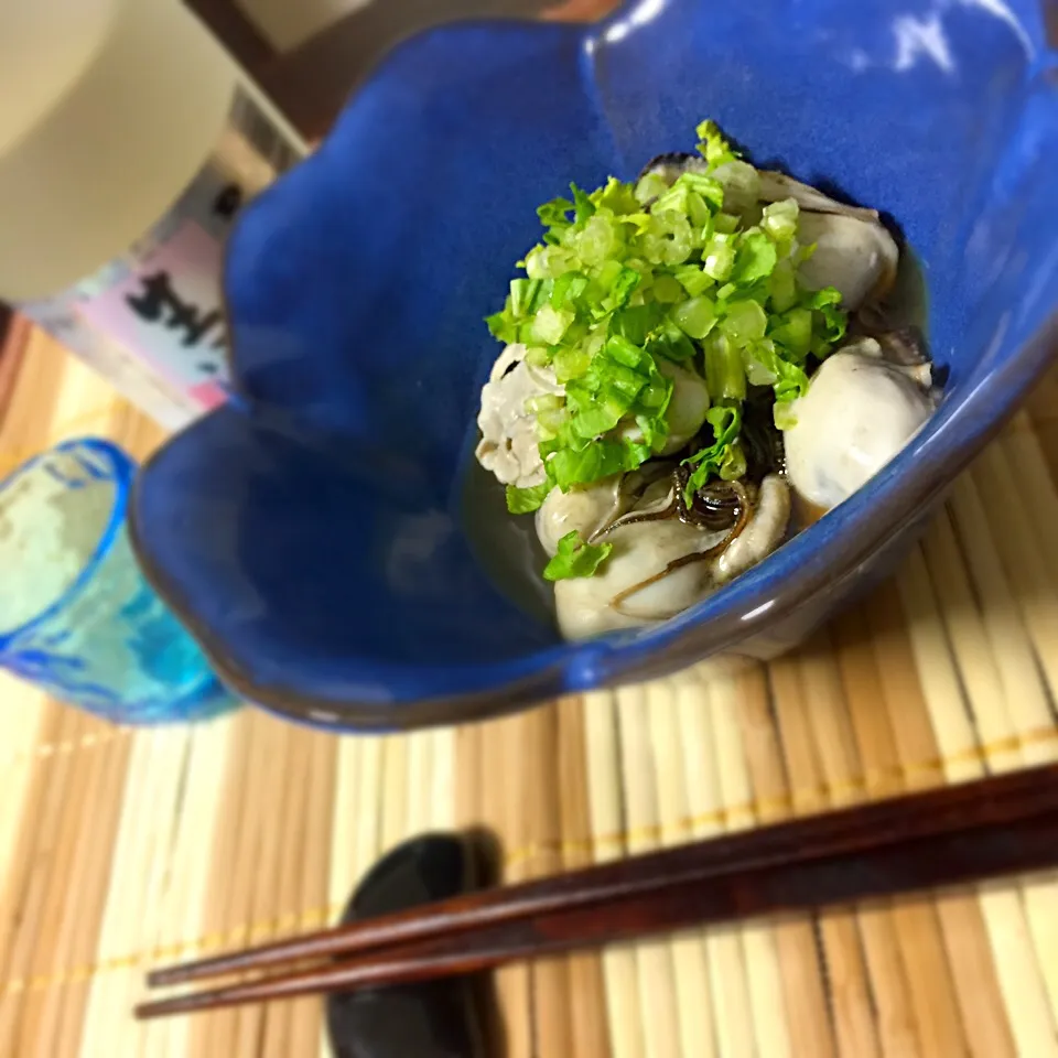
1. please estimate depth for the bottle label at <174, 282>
Around 32.8 centimetres
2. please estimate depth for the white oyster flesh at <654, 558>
Around 24.0 centimetres
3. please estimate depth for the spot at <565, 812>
Around 28.0 centimetres
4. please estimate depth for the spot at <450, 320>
Around 29.2 centimetres
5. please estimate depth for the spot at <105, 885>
Around 31.7 centimetres
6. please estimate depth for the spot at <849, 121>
Around 25.0 centimetres
